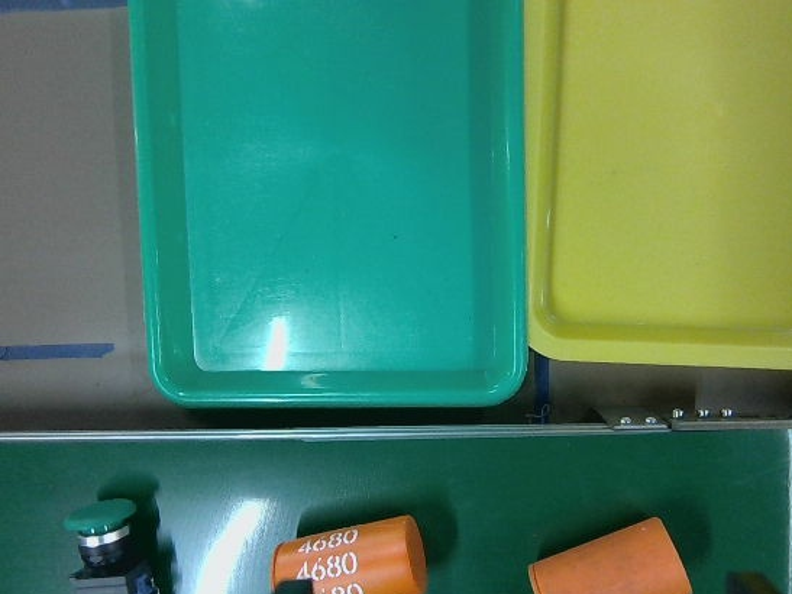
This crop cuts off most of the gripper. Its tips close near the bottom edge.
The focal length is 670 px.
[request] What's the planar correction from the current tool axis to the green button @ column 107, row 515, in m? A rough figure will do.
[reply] 0.23 metres left; 0.07 metres down
